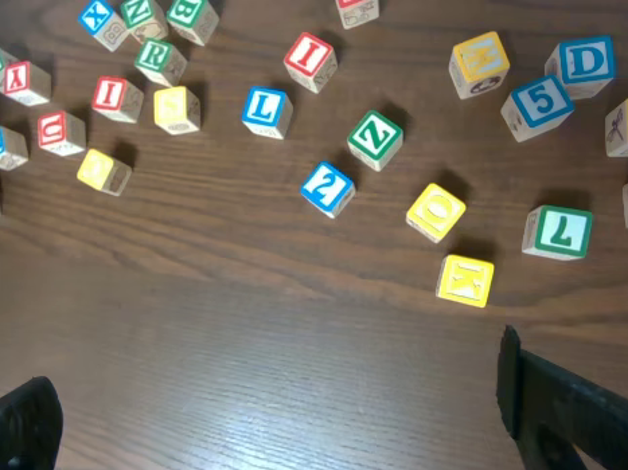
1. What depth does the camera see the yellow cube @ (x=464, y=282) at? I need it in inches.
11.5in.
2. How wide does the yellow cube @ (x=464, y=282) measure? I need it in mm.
31mm.
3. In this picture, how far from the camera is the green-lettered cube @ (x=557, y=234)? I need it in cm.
28.1cm.
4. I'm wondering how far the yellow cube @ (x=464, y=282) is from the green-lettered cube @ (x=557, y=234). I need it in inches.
2.6in.
